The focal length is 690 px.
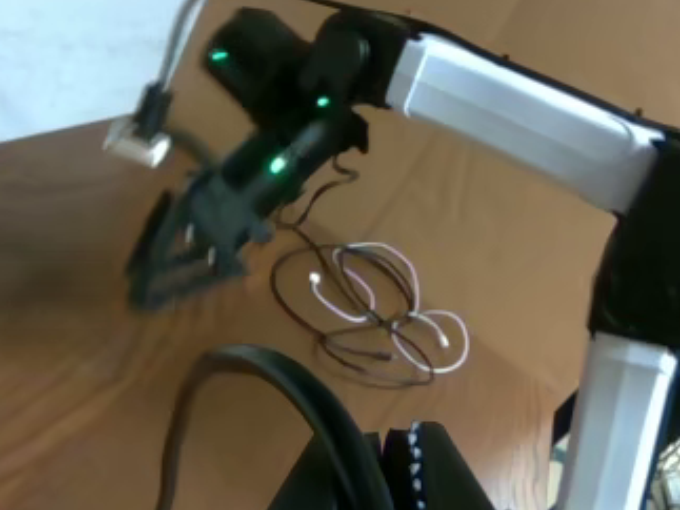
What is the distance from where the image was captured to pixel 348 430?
8.4 cm

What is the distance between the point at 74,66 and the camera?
2.959 feet

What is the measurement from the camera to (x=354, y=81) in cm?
46.6

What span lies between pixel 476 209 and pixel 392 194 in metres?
0.133

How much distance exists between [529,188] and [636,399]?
1.920ft

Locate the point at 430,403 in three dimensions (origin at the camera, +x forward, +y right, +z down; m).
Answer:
(0.893, 0.119, 0.192)

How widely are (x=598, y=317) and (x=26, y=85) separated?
724mm

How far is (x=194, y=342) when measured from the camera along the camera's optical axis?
0.763 metres

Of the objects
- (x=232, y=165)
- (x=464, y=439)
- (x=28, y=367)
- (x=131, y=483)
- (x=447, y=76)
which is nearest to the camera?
(x=447, y=76)

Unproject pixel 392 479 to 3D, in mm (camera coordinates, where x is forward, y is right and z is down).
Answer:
(82, 6, 27)

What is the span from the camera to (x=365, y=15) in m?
0.465

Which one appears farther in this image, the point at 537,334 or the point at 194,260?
the point at 537,334

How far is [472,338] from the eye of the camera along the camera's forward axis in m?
1.101

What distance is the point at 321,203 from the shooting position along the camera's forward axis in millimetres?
1113

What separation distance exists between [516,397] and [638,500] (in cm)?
55.5

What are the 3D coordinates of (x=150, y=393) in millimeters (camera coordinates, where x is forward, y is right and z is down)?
(672, -180, 131)

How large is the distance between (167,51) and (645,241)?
0.870 metres

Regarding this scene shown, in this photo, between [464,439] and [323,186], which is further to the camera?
[323,186]

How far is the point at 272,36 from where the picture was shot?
50.4 centimetres

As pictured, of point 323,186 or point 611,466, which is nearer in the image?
point 611,466

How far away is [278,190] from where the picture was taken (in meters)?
0.504

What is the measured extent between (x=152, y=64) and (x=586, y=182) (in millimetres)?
816

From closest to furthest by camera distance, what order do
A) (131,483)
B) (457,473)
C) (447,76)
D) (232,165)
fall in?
1. (457,473)
2. (447,76)
3. (232,165)
4. (131,483)
